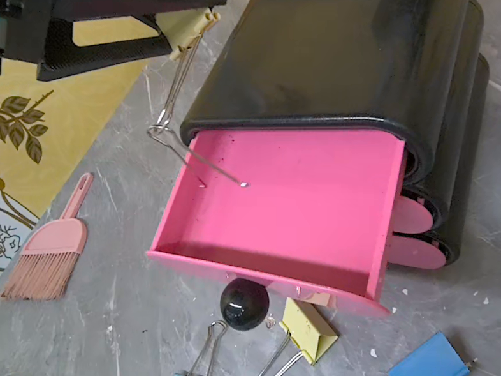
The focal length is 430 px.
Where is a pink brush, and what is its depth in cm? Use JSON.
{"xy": [41, 274], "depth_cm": 58.3}
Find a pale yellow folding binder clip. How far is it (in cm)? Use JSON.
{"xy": [304, 325], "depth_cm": 37.2}
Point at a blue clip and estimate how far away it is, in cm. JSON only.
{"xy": [431, 368], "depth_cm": 31.6}
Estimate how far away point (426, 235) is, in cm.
32.8
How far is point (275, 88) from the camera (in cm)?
29.2
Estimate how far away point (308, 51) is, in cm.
29.9
